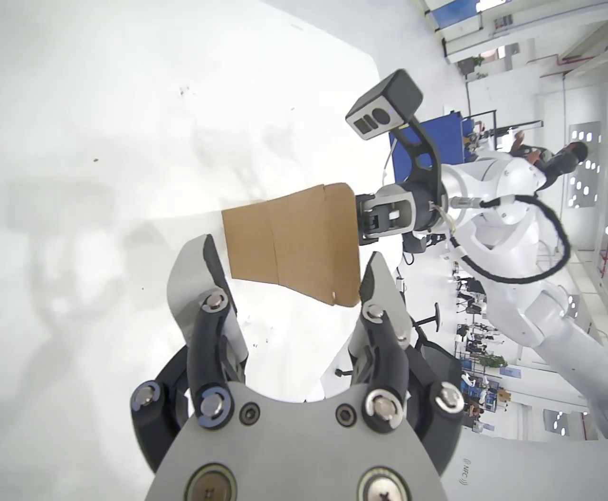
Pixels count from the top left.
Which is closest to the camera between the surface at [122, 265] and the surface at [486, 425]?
The surface at [122, 265].
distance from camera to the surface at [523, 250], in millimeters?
Approximately 285 millimetres.
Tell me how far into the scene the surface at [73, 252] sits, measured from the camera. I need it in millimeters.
Approximately 159 millimetres.
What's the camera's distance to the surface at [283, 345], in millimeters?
Approximately 340 millimetres.
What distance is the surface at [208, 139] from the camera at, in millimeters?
Approximately 245 millimetres.
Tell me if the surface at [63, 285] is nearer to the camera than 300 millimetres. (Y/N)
Y.
